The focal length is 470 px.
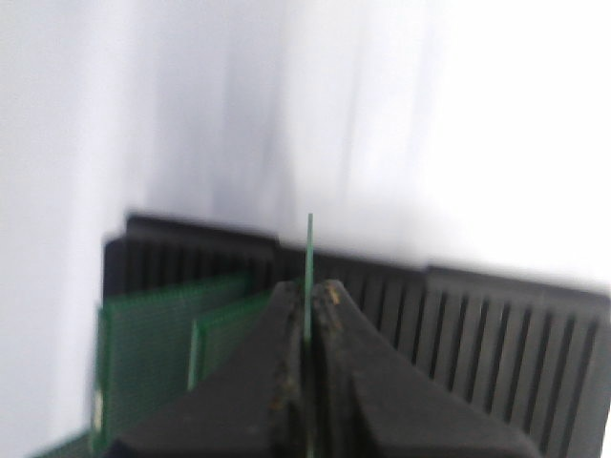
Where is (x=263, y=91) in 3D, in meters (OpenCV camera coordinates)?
(-0.024, -0.067, 0.267)

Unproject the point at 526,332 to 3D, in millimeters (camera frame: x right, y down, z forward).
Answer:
(101, 57, 217)

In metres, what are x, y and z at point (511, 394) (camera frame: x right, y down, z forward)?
(0.096, 0.087, 0.221)

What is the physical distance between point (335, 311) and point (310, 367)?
1.4cm

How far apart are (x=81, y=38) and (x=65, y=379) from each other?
0.21 m

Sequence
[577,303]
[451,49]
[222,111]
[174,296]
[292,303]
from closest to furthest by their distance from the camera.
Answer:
[292,303]
[174,296]
[577,303]
[451,49]
[222,111]

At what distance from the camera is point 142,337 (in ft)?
0.61

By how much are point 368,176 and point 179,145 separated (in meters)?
0.11

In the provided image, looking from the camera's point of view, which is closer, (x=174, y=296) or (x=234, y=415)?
(x=234, y=415)

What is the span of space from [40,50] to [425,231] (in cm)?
25.3

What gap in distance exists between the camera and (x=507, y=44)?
0.24 meters

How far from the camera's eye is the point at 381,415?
0.199 ft

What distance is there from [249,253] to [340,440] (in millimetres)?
175

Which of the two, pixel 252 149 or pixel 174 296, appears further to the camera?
pixel 252 149

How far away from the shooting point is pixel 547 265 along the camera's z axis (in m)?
0.25

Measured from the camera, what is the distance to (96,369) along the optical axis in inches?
7.16

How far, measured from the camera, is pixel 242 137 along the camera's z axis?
27.0 centimetres

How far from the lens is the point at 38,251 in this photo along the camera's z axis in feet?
0.96

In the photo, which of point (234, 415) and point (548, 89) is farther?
point (548, 89)

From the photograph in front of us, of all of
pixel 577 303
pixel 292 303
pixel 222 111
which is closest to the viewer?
pixel 292 303

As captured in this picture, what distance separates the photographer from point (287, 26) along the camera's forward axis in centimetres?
26.3

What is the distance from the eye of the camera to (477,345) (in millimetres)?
222

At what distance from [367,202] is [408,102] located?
5.9 cm
